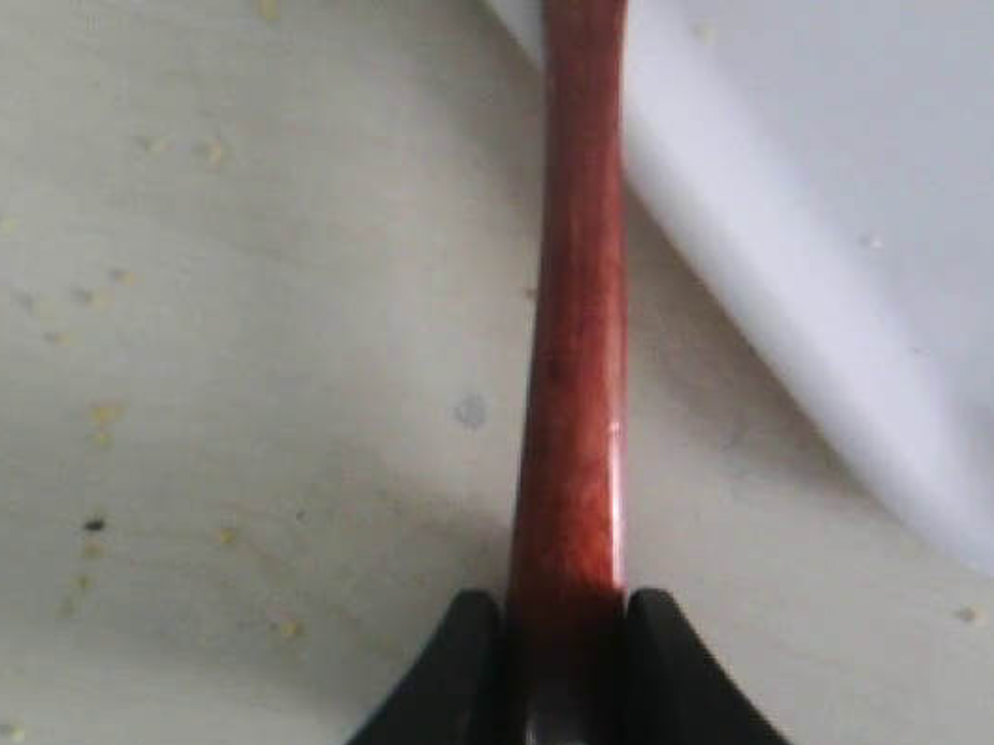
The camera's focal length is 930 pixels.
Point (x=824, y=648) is 0.0 centimetres above the tabletop.
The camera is 12.3 centimetres above the tabletop.
